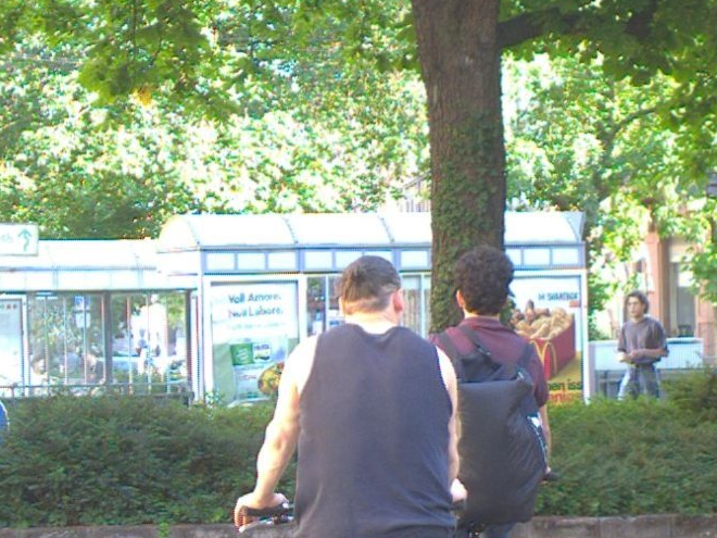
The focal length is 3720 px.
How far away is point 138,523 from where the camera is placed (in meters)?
26.4

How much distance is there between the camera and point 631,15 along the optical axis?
30.0 meters

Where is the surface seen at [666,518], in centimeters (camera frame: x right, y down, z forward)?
(217, 175, 2632)

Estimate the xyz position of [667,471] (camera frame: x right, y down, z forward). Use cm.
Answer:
(224, 146, 2713)

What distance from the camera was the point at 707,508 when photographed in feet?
87.0

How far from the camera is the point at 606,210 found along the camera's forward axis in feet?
184

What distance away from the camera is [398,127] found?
67432mm

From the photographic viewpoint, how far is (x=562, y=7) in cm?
3340

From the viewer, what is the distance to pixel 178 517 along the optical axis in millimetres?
26429

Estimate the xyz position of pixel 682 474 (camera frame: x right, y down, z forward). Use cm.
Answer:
(233, 147, 2691)

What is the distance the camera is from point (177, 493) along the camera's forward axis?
26.5 m

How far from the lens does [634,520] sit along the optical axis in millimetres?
26235
